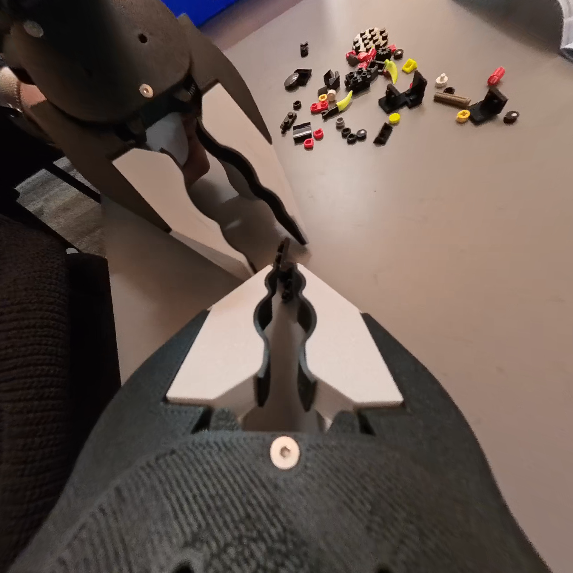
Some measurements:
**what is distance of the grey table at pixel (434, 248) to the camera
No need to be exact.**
15 centimeters

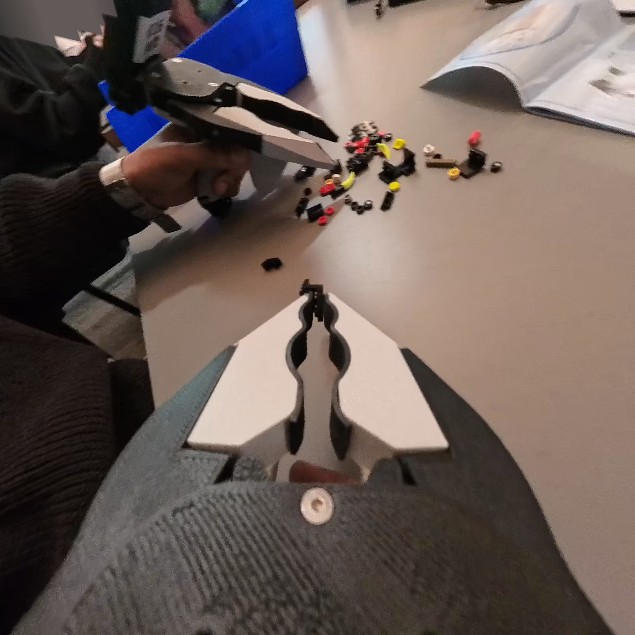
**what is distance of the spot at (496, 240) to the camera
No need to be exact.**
18 centimeters

